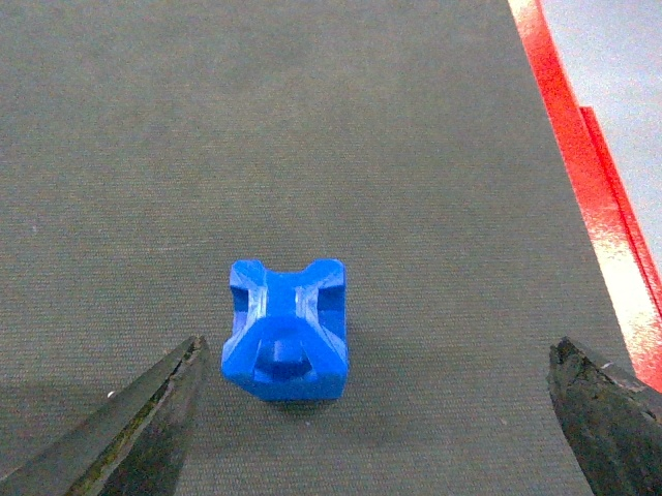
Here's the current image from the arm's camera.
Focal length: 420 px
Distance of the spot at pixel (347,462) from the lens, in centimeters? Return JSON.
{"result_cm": 19.9}
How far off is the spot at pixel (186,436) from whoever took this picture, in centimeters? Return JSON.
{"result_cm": 8.9}
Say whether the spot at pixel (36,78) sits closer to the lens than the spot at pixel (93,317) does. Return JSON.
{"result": false}
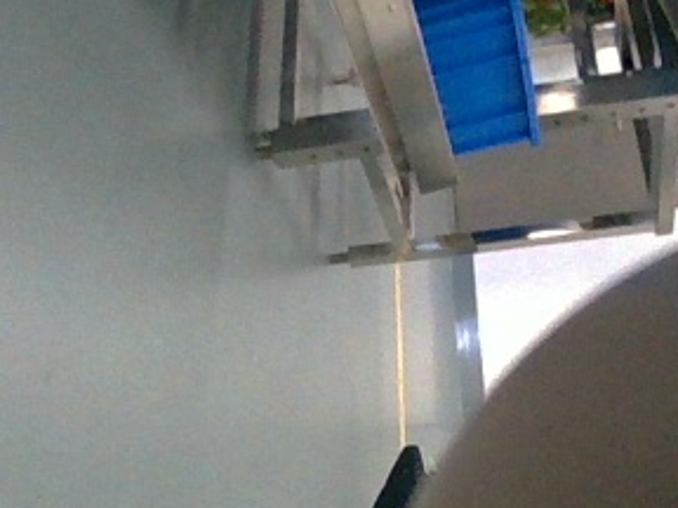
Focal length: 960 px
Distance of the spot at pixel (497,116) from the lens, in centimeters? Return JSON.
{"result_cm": 148.2}
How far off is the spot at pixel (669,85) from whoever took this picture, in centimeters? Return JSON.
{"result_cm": 166.2}
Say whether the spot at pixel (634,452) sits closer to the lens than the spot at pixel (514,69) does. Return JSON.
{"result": true}
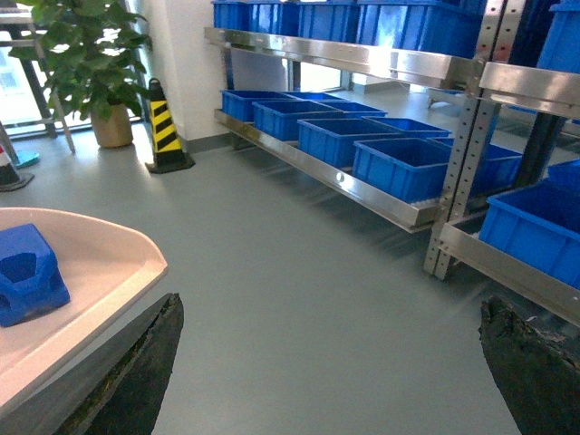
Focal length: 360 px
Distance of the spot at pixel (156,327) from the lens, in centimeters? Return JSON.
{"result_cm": 8.2}
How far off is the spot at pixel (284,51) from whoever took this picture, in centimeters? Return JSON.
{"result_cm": 183.9}
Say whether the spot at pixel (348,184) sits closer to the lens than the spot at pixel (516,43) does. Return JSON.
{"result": false}
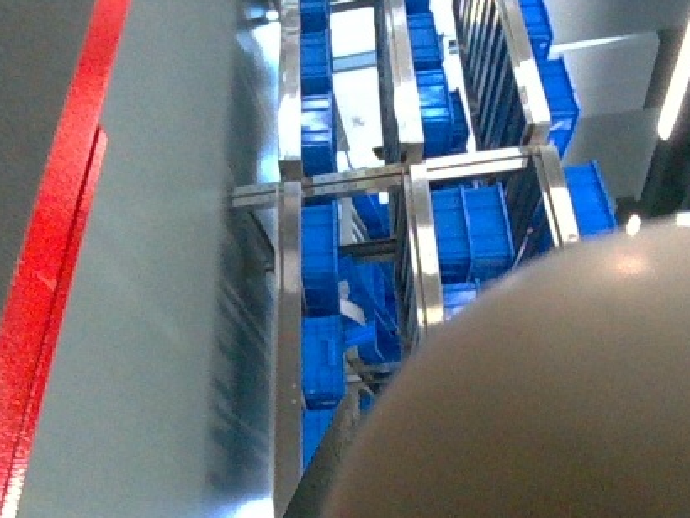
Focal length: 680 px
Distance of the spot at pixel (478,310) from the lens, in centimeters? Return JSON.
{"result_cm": 7.8}
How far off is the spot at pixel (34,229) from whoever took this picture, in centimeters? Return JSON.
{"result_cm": 27.0}
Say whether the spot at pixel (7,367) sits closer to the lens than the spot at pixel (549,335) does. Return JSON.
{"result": false}
